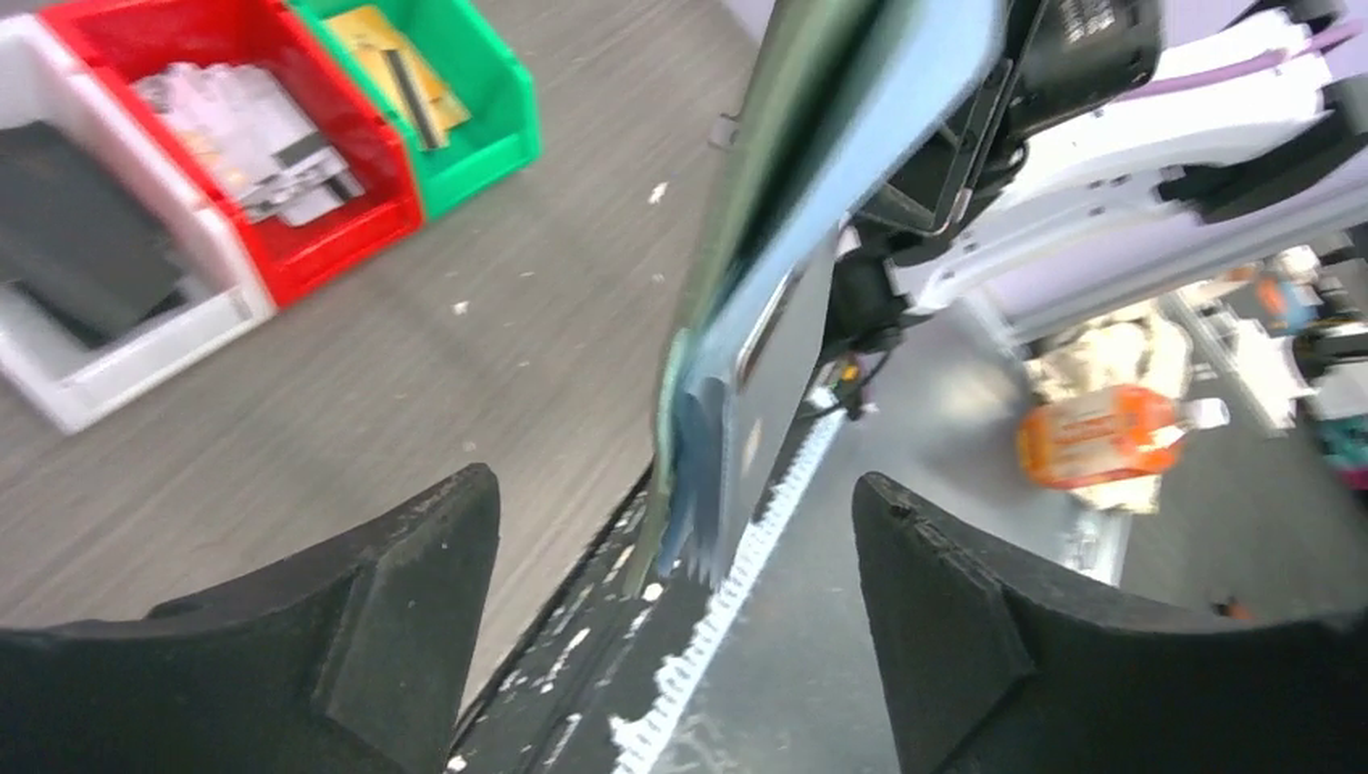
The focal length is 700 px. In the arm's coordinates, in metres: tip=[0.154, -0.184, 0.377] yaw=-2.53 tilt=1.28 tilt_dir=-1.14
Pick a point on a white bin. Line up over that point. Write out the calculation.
White bin: pixel (78, 382)
Going straight down, the gripper lands at: (671, 474)
Gap right in the picture ~ -0.168 m
Gap up in the picture ~ 0.092 m
Picture right, in the arm's axes = (cos(yaw), sin(yaw)) = (cos(-2.53), sin(-2.53)) = (-0.819, -0.574)
Picture up, in the arm's axes = (-sin(yaw), cos(yaw)) = (0.574, -0.819)
Move = gap right * picture right + gap up * picture up = -0.168 * (-0.819, -0.574) + 0.092 * (0.574, -0.819) = (0.190, 0.021) m
Goal = tip + move = (0.154, -0.184) + (0.190, 0.021) = (0.344, -0.163) m
Length of the move = sqrt(0.190**2 + 0.021**2) = 0.191 m
Lined up to begin with (within 0.02 m)? 0.191 >= 0.02, so no
